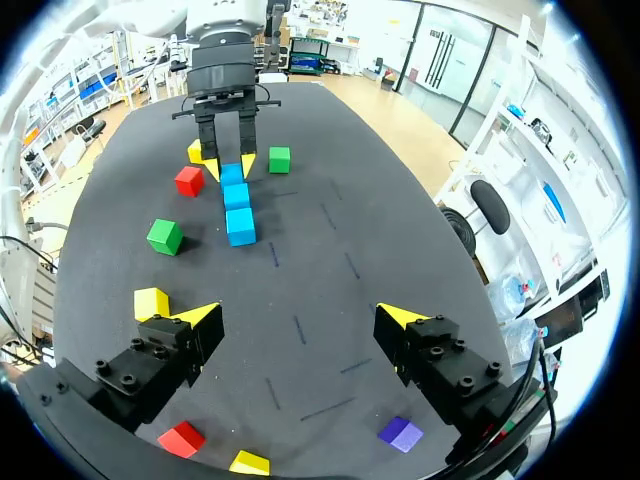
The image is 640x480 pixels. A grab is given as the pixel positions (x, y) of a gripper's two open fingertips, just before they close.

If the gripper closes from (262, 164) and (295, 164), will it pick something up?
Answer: Yes

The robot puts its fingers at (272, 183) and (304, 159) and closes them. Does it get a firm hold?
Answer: No

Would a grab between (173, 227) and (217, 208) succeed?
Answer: No

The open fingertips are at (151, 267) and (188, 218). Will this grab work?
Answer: Yes

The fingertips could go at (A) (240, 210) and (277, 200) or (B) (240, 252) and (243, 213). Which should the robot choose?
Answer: B

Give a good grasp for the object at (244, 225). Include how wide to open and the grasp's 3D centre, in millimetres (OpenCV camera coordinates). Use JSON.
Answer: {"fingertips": [[221, 234], [263, 228]], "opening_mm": 51, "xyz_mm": [-76, -2, 240]}

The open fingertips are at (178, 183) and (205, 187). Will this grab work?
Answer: Yes

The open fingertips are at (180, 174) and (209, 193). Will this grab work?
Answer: Yes

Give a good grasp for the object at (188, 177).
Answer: [[185, 202], [205, 171]]

